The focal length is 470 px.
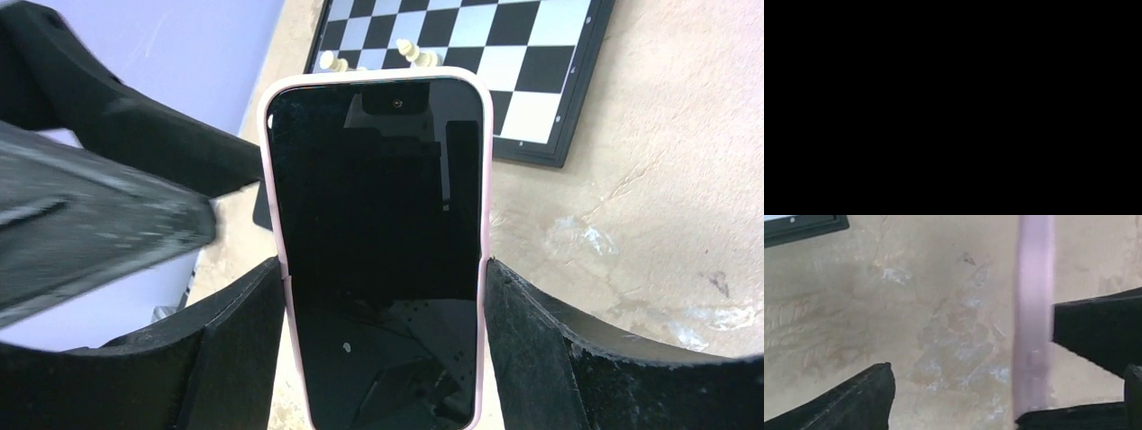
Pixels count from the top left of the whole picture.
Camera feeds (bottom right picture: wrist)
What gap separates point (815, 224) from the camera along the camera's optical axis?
1.021 ft

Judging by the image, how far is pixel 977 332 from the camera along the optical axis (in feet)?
1.329

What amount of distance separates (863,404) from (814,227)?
212 millimetres

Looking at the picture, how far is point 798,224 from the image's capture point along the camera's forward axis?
30.6 cm

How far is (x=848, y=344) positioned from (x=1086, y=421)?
221 millimetres

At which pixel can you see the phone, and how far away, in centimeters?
(1035, 358), 18.0 centimeters

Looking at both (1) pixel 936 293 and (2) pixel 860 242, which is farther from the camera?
(1) pixel 936 293

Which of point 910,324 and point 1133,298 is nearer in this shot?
point 1133,298

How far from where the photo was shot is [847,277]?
0.345m

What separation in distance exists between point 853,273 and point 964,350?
11.1cm

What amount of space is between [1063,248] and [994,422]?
181mm

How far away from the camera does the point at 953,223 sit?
15.28 inches

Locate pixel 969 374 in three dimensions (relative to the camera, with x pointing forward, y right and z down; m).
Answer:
(0.401, 0.015, 0.044)

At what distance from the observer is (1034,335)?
177 millimetres

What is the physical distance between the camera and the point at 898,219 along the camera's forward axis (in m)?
0.363

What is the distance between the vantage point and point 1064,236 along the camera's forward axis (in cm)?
45.6

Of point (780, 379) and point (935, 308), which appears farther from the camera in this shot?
point (935, 308)

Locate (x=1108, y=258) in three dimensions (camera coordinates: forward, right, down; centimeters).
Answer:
(49.3, 17.1, -7.0)
